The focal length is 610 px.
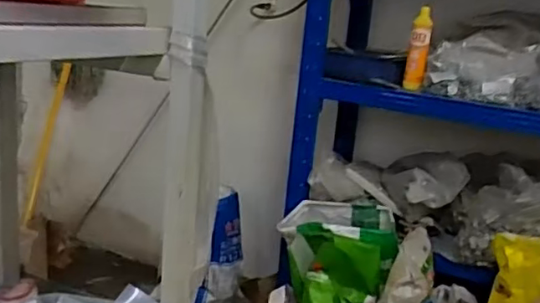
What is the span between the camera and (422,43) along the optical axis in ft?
5.650

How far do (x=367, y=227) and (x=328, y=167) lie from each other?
0.743 feet

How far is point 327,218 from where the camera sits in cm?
183.2

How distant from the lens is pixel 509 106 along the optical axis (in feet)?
5.404

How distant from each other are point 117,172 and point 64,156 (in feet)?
0.784

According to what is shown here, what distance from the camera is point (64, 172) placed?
9.003 ft

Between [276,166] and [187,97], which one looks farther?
[276,166]

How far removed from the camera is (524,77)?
1645 mm

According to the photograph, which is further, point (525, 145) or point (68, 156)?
point (68, 156)

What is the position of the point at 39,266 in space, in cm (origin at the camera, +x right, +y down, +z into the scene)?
(-84.9, 42.5, 224.6)

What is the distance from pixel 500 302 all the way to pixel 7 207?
1.180 metres

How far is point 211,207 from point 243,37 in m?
1.623

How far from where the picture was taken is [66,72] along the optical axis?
8.060ft

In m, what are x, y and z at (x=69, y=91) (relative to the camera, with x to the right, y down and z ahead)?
(-0.828, -0.248, 2.521)

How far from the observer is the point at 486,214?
1640 mm

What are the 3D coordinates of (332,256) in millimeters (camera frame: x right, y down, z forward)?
(173, 289, 1662)

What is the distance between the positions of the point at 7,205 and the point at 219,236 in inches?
52.70

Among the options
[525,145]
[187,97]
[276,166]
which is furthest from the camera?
[276,166]

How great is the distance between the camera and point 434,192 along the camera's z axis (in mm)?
1764

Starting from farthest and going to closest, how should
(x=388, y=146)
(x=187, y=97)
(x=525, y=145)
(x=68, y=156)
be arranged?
(x=68, y=156), (x=388, y=146), (x=525, y=145), (x=187, y=97)

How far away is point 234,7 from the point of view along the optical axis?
2199mm

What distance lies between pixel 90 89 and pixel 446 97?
1505 millimetres

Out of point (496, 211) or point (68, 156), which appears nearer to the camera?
point (496, 211)
